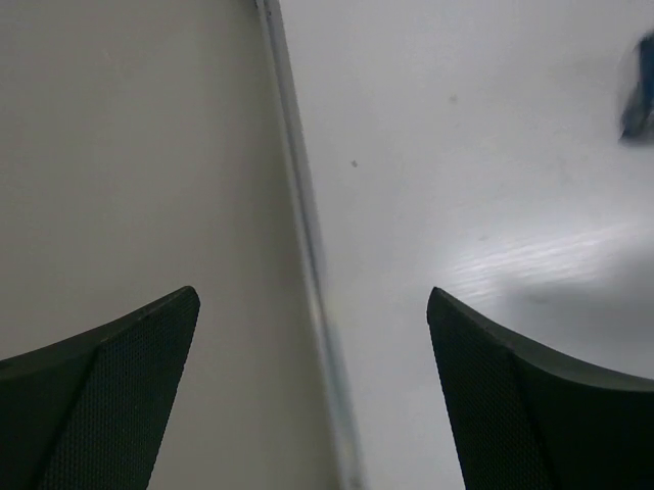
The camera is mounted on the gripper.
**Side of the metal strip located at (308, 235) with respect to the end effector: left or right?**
left

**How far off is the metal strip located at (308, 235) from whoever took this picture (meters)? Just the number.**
0.407

